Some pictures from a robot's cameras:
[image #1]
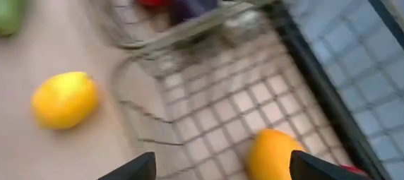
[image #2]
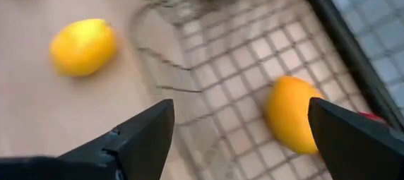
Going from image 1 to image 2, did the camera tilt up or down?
Down.

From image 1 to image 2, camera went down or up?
Down.

